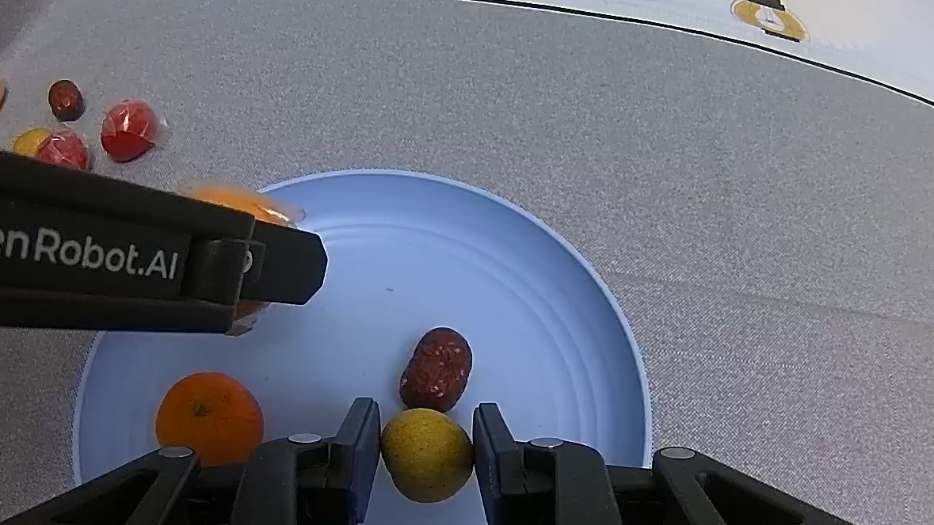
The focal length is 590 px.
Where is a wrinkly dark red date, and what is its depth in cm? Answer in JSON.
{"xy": [437, 368], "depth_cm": 19.9}
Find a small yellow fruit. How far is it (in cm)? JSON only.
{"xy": [427, 453], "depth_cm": 12.8}
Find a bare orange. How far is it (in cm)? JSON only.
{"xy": [209, 417], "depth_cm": 17.6}
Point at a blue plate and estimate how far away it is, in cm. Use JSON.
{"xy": [592, 317], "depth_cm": 20.9}
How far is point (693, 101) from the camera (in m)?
0.31
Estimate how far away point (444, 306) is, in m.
0.23
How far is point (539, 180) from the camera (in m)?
0.28
